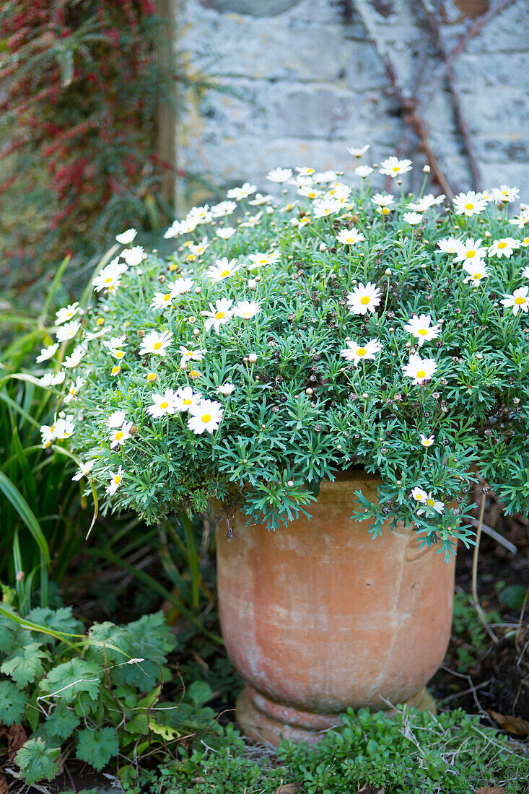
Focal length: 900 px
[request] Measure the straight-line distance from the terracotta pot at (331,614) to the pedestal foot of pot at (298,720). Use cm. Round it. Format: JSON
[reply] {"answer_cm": 16}
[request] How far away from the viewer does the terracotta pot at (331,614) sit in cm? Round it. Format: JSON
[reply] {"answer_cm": 104}
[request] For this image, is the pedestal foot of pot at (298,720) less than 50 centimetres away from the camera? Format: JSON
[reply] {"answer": false}
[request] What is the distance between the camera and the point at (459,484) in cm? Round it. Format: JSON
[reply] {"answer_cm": 93}
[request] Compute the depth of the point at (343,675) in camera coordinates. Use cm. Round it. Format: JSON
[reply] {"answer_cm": 105}
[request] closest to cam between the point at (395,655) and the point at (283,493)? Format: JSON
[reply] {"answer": "point at (283,493)"}
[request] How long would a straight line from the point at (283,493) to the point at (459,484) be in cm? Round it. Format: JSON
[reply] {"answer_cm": 19}
